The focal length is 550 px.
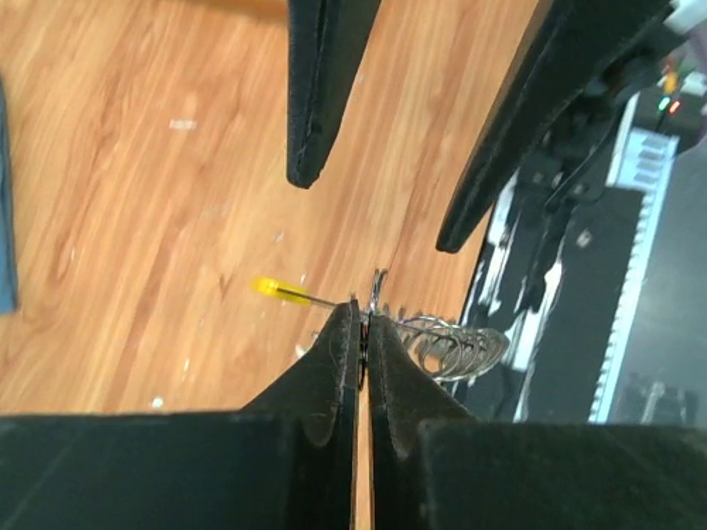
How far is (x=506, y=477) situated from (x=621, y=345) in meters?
0.461

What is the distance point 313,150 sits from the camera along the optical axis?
113 millimetres

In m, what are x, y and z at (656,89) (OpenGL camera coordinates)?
(0.261, 0.151, -0.461)

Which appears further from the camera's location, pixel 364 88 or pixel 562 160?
pixel 364 88

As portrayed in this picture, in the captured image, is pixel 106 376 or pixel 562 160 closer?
pixel 562 160

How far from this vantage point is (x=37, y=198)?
1.728 feet

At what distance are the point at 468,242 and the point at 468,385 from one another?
0.391 ft

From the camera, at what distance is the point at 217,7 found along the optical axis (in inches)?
20.85

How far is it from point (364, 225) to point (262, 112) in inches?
5.69

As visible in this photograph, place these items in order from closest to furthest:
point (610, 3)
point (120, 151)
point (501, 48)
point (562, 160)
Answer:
point (610, 3)
point (562, 160)
point (501, 48)
point (120, 151)

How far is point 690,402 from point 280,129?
0.413 m

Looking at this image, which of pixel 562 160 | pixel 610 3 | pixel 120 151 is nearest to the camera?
pixel 610 3

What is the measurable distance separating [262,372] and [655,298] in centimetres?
33.2

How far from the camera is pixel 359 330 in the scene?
4.90 inches

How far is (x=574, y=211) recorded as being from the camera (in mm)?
458

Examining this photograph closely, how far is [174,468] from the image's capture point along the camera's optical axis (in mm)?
33

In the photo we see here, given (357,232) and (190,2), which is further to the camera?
(190,2)

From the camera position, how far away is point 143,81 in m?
0.530

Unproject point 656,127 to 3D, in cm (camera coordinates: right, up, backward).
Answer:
(26.0, 11.8, -46.1)

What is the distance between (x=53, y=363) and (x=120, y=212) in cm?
14.9

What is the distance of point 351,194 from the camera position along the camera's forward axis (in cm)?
48.8

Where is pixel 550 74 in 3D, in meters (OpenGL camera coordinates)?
(0.032, 0.031, -0.087)

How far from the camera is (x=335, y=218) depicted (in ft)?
1.597
